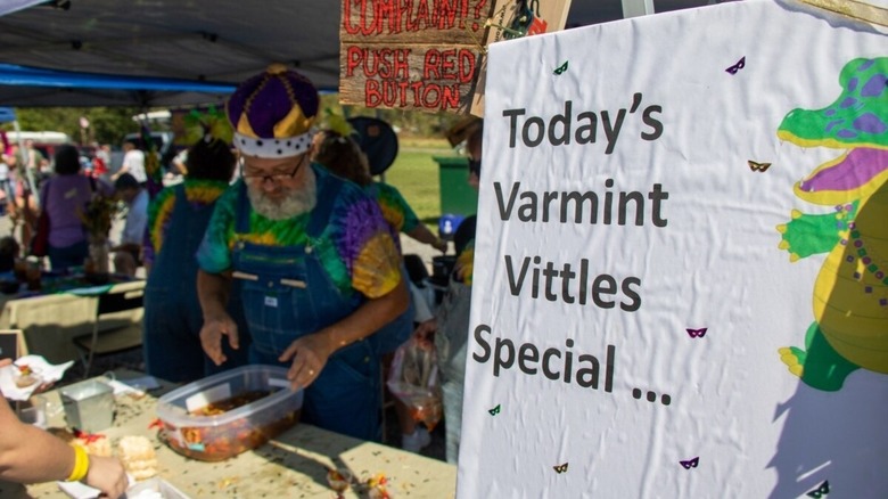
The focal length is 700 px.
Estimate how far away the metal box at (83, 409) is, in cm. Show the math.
Opposite edges: (60, 398), (114, 398)
True span: about 19.0 cm
Span in the image = 114 - 60 = 54 px
Distance = focal length * true span / span in the image = 700 * 19.0 / 54 = 246.3 cm
